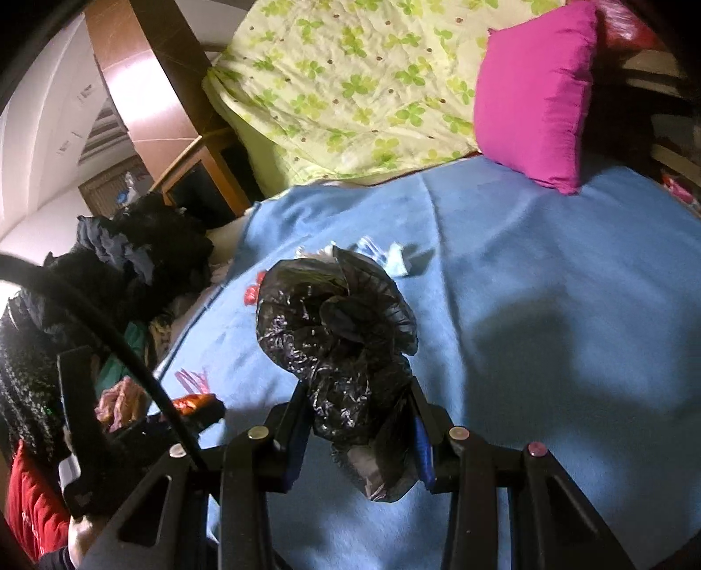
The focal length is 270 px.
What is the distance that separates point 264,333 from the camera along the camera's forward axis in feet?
0.35

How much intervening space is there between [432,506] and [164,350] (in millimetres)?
638

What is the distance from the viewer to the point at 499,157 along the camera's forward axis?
454mm

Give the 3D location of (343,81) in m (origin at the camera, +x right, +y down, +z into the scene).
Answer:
(-0.027, -0.735, 0.777)

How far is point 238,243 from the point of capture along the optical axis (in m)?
0.70

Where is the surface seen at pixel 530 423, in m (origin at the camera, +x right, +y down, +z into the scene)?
(0.111, 0.082, 0.124)

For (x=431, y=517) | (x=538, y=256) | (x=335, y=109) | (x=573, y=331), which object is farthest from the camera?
(x=335, y=109)

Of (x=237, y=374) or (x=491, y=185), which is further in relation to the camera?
(x=491, y=185)

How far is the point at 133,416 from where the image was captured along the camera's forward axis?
318 millimetres

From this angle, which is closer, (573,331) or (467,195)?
(573,331)

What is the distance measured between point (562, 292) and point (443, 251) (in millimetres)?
146

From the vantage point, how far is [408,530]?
0.10 m

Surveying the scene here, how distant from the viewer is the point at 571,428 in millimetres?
106

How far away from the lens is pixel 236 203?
0.99 m

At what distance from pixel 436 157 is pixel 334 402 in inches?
31.51

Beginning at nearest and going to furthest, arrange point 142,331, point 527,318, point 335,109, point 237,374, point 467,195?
point 527,318 → point 237,374 → point 467,195 → point 142,331 → point 335,109

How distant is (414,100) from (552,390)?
93.1 centimetres

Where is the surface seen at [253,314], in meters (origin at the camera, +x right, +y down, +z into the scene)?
(-0.154, 0.044, 0.411)

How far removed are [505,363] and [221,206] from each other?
1119 mm

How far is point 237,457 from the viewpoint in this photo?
0.198ft

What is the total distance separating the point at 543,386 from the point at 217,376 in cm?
36.3

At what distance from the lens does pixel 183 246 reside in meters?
0.67

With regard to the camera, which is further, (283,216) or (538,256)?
(283,216)
